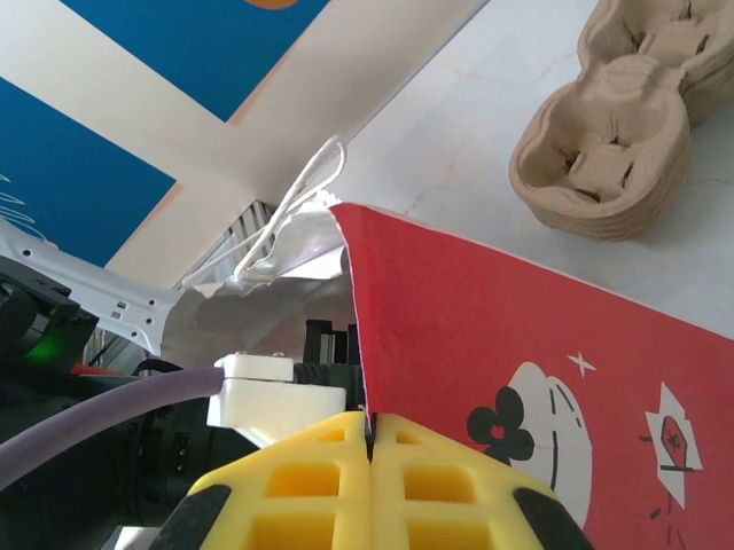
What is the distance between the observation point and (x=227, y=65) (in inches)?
24.48

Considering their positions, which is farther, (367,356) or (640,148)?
(640,148)

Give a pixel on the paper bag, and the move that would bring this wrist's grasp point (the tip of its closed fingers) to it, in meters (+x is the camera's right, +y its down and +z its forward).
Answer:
(516, 344), offset (0.043, -0.013, 0.038)

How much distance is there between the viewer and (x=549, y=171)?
35.9 centimetres

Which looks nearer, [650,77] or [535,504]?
[535,504]

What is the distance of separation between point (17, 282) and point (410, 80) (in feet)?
1.89

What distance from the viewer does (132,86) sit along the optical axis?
1.964 feet

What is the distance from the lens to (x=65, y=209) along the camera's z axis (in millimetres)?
683

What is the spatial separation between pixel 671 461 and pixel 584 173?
0.826 feet

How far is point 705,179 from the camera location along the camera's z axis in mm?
344

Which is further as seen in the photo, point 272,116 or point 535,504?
point 272,116

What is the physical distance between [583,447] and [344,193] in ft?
1.75

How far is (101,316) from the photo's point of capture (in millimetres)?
414

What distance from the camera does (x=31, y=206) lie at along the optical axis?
66.4cm

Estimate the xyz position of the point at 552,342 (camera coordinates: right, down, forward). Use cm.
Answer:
(5.9, 2.1, 14.2)

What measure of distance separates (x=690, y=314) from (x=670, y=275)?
33 mm

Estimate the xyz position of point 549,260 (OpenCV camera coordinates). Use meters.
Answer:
(0.164, -0.013, 0.398)

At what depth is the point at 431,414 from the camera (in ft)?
0.36
